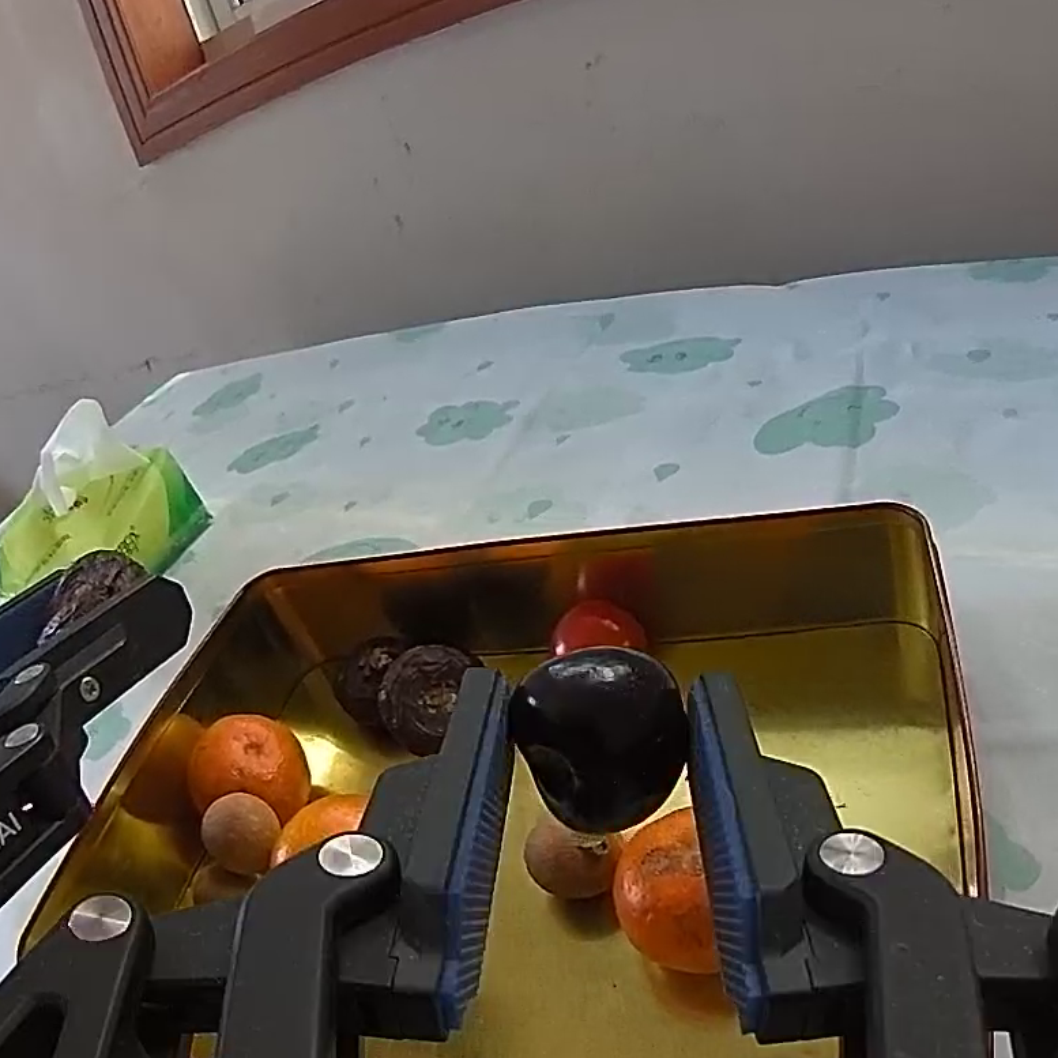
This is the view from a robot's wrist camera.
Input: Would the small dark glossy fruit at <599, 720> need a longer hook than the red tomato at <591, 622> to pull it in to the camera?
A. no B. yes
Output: A
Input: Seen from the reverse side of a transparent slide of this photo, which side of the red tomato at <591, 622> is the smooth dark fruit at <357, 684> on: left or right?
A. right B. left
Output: A
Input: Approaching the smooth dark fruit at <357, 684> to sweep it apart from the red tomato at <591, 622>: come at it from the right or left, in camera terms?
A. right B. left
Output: A
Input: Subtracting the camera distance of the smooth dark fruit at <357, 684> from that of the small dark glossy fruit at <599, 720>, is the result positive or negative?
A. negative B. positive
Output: A
